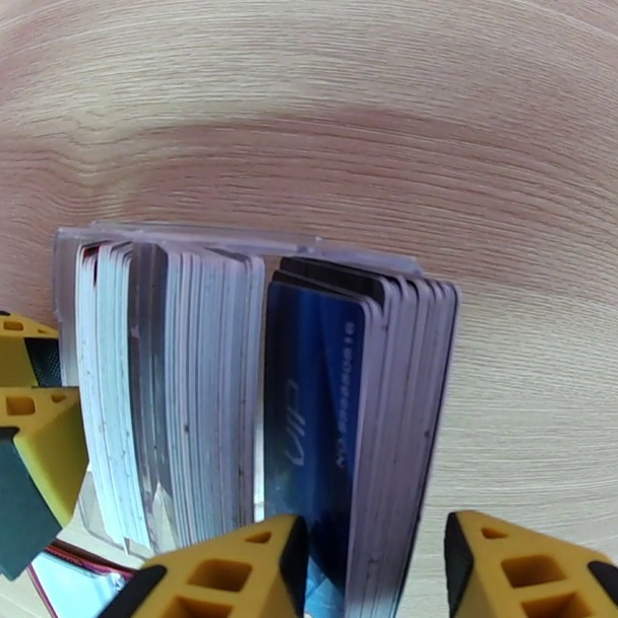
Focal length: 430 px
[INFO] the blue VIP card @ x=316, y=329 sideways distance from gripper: 1.3 centimetres left.
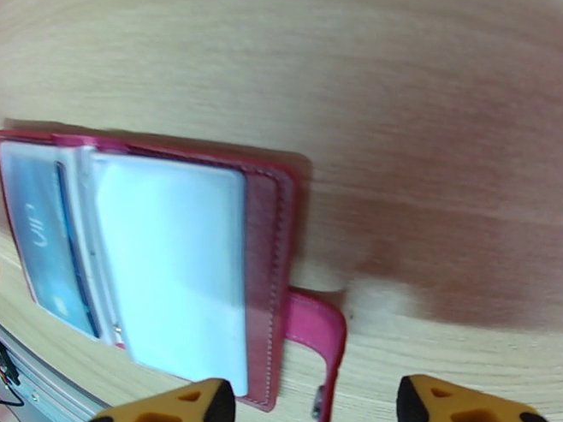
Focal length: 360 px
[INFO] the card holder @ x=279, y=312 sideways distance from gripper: 1.3 centimetres left.
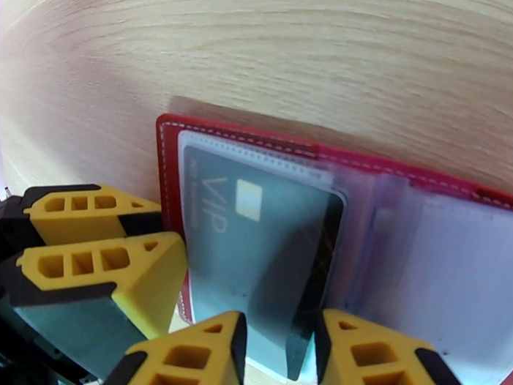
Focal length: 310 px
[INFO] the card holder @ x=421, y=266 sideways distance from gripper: 3.6 centimetres right.
